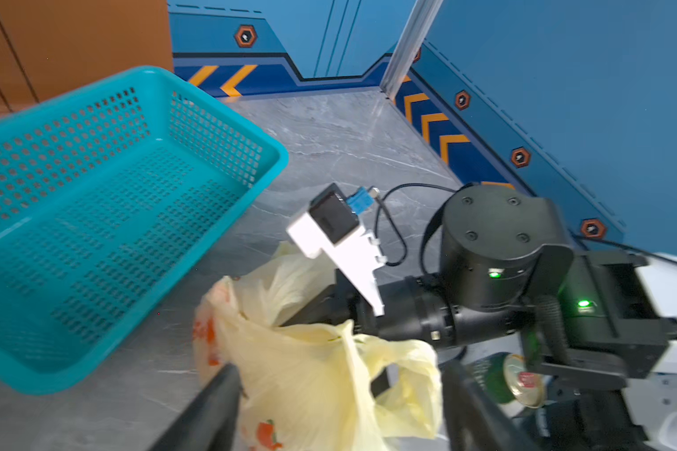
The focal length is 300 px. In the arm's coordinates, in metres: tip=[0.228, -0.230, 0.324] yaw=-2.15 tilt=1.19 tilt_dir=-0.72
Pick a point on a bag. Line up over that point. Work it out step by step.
Bag: at (315, 424)
Where the gripper would land: (270, 431)
Error right in the picture ≈ 0.025 m
Error up in the picture ≈ 0.002 m
Picture right, in the arm's axes = (cos(yaw), sin(yaw)) = (cos(-2.15), sin(-2.15)) = (-0.547, -0.837)
Picture up, in the arm's axes = (-sin(yaw), cos(yaw)) = (0.837, -0.547)
Move = error right · picture right + error up · picture up = 0.025 · (-0.547, -0.837) + 0.002 · (0.837, -0.547) = (-0.012, -0.022) m
New position = tip + move = (0.228, -0.230) + (-0.012, -0.022) = (0.216, -0.252) m
Length of the move = √((-0.012)² + (-0.022)²) = 0.025 m
Already lined up (within 0.02 m)? 0.025 ≥ 0.02, so no
